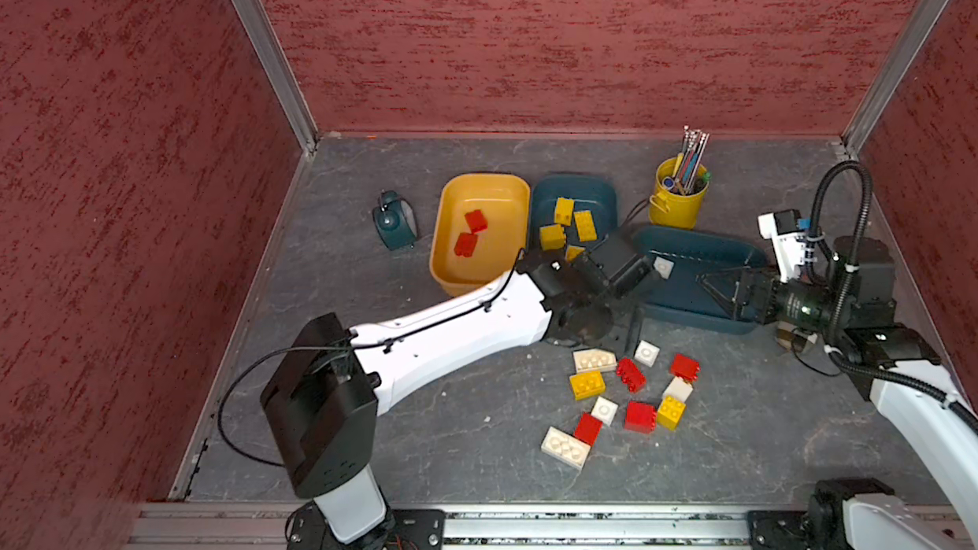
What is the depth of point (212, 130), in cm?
93.9
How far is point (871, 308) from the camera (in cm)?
63.7
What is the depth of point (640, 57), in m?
1.115
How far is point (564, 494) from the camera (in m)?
0.796
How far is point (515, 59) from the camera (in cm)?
112.1
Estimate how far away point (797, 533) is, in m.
0.754
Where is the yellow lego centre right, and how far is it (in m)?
(589, 384), 0.889 m
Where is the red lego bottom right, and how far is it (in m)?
(638, 416), 0.861 m
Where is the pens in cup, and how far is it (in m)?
(695, 143), 1.010 m
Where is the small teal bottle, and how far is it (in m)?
(396, 217), 1.006 m
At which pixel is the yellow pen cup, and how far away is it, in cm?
(676, 201), 101.9 cm
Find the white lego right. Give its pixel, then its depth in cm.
(679, 388), 88.3 cm
